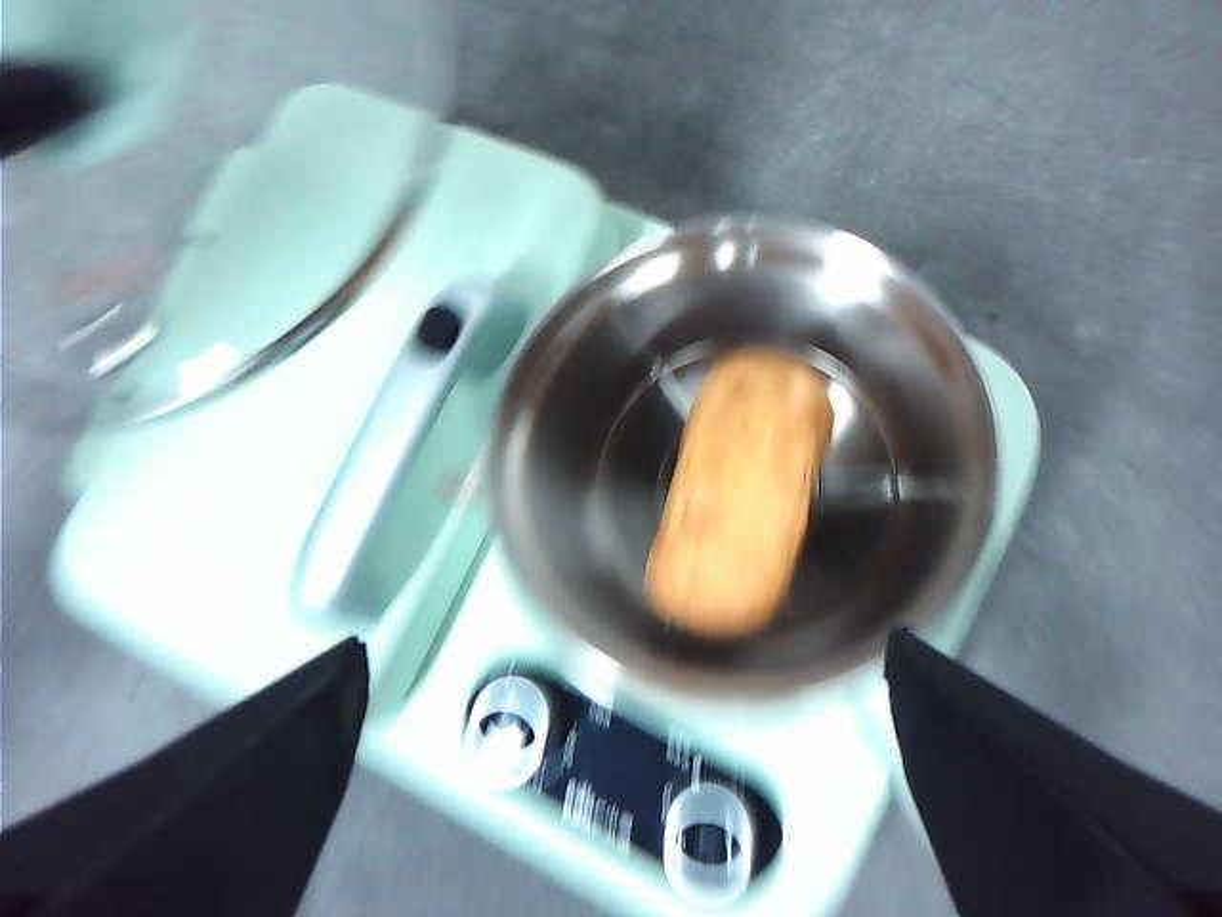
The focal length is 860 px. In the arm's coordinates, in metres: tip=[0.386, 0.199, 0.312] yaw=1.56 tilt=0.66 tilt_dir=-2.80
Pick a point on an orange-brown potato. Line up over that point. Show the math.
Orange-brown potato: at (734, 491)
Where the gripper would land: (746, 668)
Error right in the image ≈ -0.002 m
Error up in the image ≈ 0.052 m
Image right, in the arm's axes = (cos(yaw), sin(yaw)) = (cos(1.56), sin(1.56)) = (0.011, 1.000)
Image up, in the arm's axes = (-sin(yaw), cos(yaw)) = (-1.000, 0.011)
Move = error right × image right + error up × image up = -0.002 × (0.011, 1.000) + 0.052 × (-1.000, 0.011) = (-0.052, -0.001) m
Goal = tip + move = (0.386, 0.199) + (-0.052, -0.001) = (0.334, 0.198) m
Length of the move = √((-0.052)² + (-0.001)²) = 0.052 m
Lined up before moving (within 0.02 m)? 0.052 ≥ 0.02, so no
